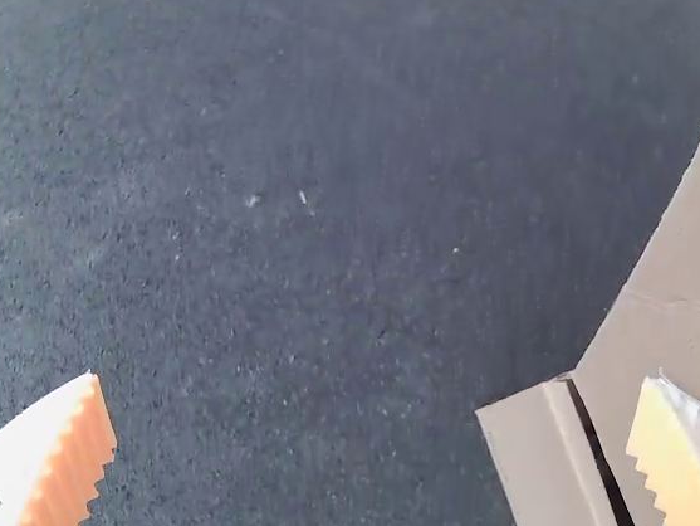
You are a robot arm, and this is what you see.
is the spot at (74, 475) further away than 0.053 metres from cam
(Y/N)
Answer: Y
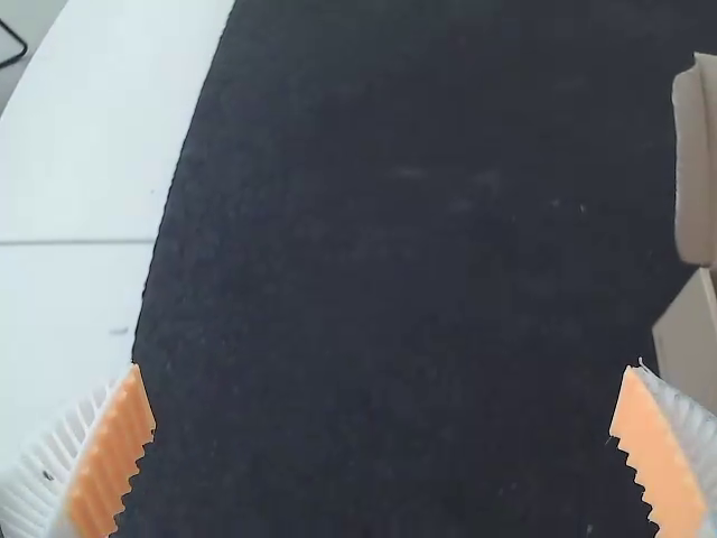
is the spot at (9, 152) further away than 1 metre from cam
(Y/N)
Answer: N
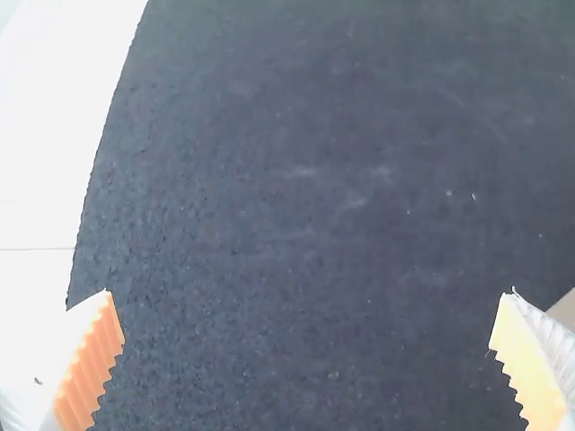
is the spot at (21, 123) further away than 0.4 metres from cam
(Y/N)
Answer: Y
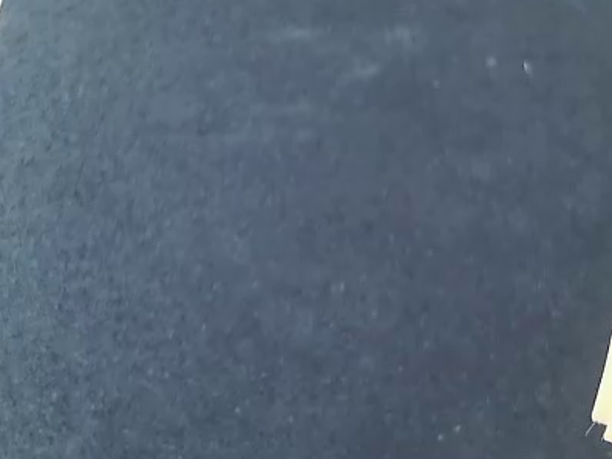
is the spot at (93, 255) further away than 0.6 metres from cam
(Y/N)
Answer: N
